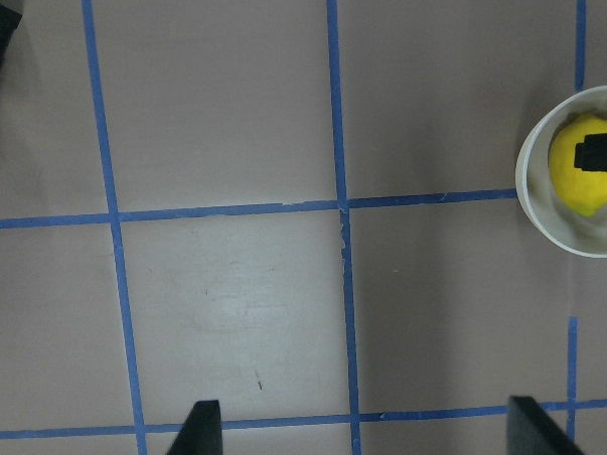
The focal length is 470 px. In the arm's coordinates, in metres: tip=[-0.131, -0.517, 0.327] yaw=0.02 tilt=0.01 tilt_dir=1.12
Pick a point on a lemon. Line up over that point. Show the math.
Lemon: at (585, 190)
Where the gripper would land: (337, 261)
Error right in the image ≈ 0.227 m
Error up in the image ≈ 0.069 m
Image right, in the arm's axes = (cos(yaw), sin(yaw)) = (cos(0.02), sin(0.02)) = (1.000, 0.020)
Image up, in the arm's axes = (-sin(yaw), cos(yaw)) = (-0.020, 1.000)
Move = error right × image right + error up × image up = 0.227 × (1.000, 0.020) + 0.069 × (-0.020, 1.000) = (0.226, 0.074) m
New position = tip + move = (-0.131, -0.517) + (0.226, 0.074) = (0.095, -0.443) m
Distance to move = √(0.226² + 0.074²) = 0.238 m
Already lined up (within 0.02 m)? 0.238 ≥ 0.02, so no
